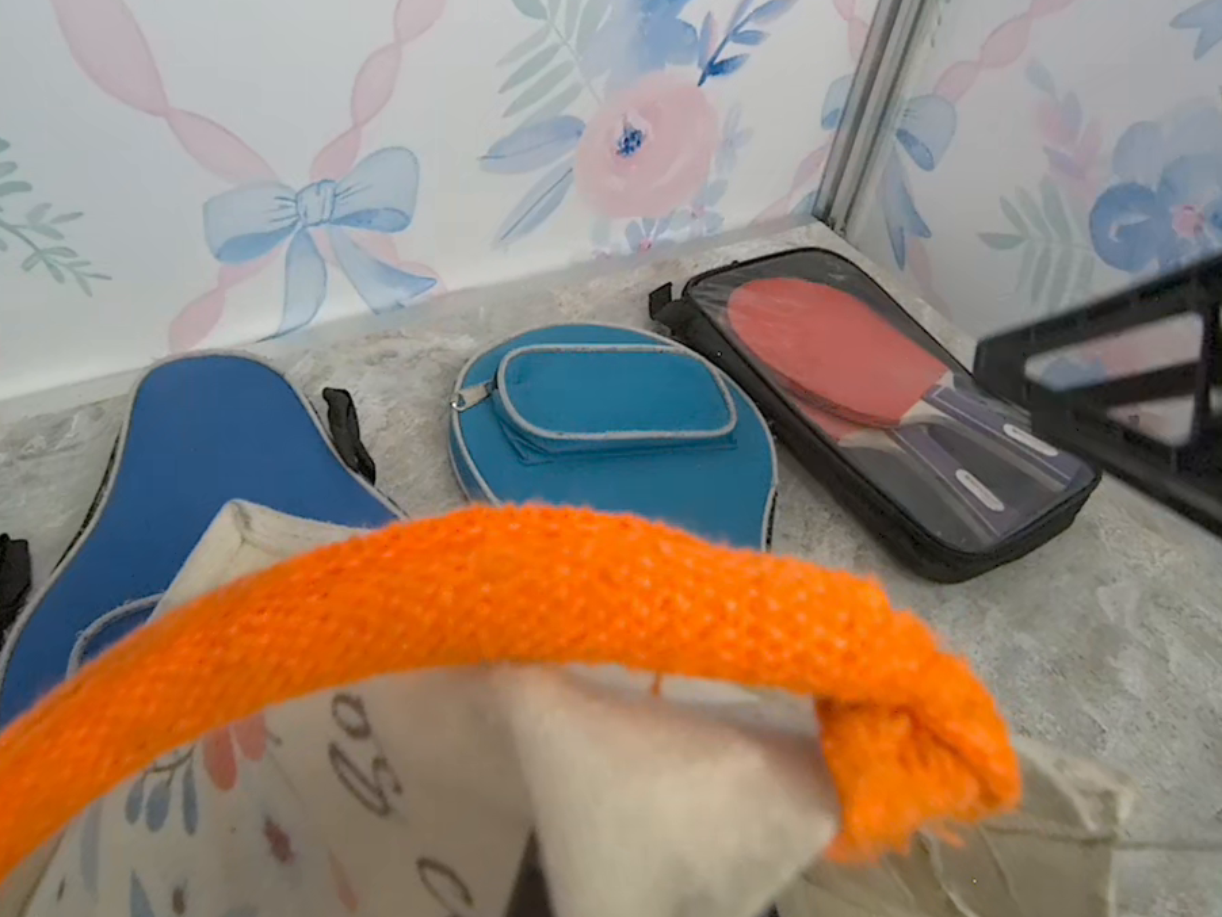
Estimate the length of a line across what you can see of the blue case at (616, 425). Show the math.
True span ≈ 19.1 cm
Edges: (453, 397), (772, 453)
Apparent span = √((772 - 453)² + (453 - 397)²) = 324 px
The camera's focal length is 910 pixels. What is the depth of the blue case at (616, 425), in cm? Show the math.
Distance = focal length · true span / apparent span = 910 · 19.1 / 324 = 53.6 cm
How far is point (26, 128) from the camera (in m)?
0.473
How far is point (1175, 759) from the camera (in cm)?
46.5
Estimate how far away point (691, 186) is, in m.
0.777
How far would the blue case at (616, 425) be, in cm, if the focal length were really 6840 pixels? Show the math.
Distance = focal length · true span / apparent span = 6840 · 19.1 / 324 = 403.2 cm
